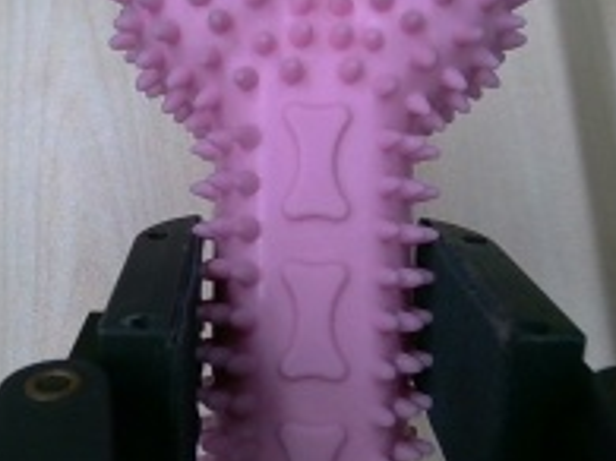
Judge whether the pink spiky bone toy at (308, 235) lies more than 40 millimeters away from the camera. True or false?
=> True
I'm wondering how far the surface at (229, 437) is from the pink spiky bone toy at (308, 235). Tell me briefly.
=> Approximately 24 millimeters.
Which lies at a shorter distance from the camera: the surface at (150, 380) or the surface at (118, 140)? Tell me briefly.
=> the surface at (150, 380)
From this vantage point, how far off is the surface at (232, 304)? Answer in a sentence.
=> The camera is 76 millimeters from the surface at (232, 304).
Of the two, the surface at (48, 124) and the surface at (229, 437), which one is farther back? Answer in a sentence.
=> The surface at (48, 124) is further away.
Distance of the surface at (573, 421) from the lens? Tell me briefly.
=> 71 millimeters.
